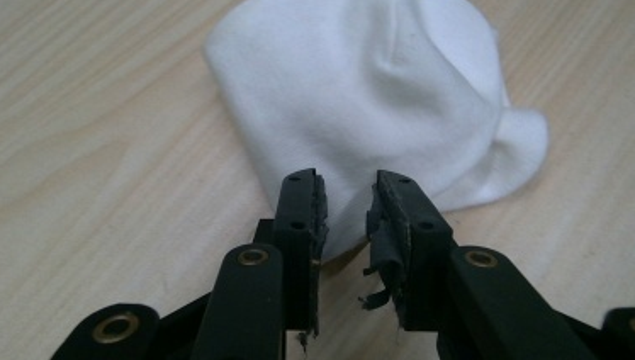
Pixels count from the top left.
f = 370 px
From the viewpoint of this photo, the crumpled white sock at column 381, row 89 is 9.1 cm away.
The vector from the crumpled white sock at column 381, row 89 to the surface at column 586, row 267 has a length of 8.1 cm.
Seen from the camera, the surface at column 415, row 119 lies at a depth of 9.1 cm.
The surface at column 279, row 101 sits 9.6 cm from the camera.
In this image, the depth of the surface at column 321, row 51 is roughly 9.4 cm.
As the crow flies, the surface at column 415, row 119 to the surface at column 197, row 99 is 8.4 cm.
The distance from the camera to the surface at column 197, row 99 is 13.7 cm.
